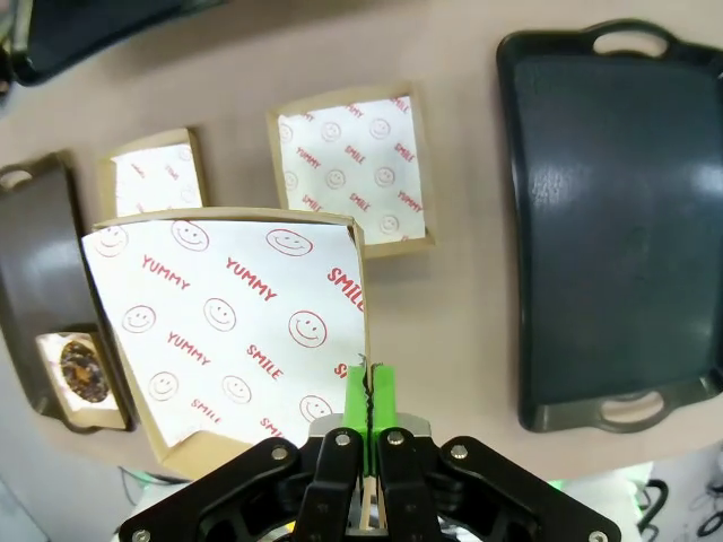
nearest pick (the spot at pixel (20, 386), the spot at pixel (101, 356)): the spot at pixel (101, 356)
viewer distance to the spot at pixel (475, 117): 33.7 cm
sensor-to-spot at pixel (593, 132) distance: 31.7 cm
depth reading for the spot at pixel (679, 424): 39.1 cm
